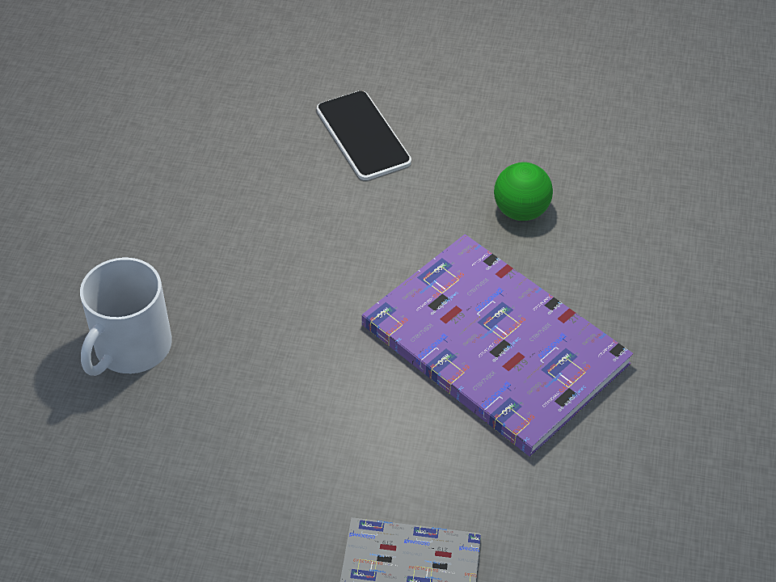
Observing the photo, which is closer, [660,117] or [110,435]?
[110,435]

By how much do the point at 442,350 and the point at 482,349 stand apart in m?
0.042

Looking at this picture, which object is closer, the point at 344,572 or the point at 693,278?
the point at 344,572

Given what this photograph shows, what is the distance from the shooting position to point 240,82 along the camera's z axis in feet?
5.560

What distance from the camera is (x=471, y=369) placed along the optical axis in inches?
54.67

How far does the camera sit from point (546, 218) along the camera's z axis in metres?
1.548

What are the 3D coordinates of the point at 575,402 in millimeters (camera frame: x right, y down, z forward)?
(190, 113, 1363)

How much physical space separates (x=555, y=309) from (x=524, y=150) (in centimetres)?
26.1

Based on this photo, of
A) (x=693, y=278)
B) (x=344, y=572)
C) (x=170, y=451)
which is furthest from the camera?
(x=693, y=278)

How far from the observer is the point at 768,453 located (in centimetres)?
134.5

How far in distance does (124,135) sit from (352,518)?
606mm

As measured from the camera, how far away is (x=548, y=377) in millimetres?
1382

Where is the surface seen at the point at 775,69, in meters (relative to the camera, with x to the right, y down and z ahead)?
(0.494, -0.282, 1.714)

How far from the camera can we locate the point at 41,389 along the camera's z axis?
4.565ft

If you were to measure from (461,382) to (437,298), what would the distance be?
0.113 m

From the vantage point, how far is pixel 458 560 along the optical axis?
1257mm

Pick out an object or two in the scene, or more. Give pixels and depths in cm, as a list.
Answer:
- ball (523, 191): 149.6 cm
- book (497, 343): 141.0 cm

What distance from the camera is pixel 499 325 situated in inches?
56.11
